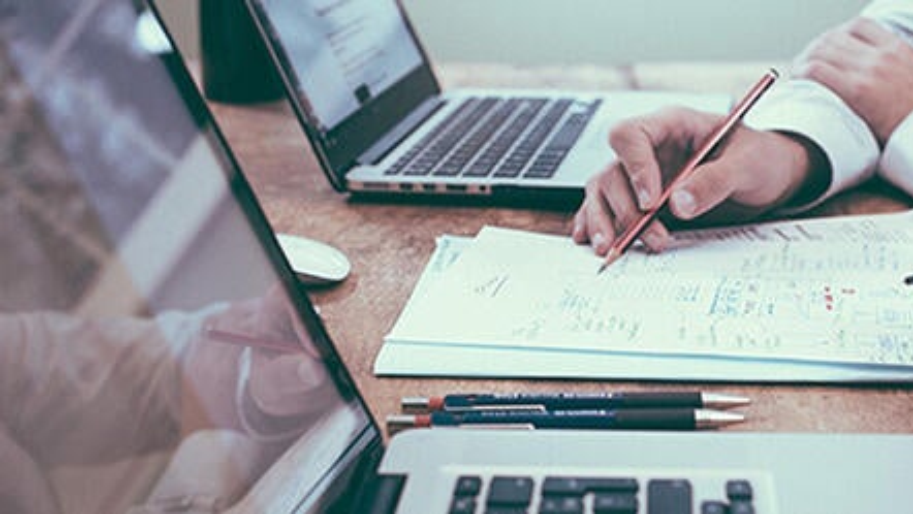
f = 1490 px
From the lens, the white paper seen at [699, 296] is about 718 mm away.
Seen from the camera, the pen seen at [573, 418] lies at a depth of 617 mm.
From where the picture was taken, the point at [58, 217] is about 500 mm away.
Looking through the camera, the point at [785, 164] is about 836 mm away.
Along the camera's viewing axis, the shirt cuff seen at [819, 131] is 871 mm out.
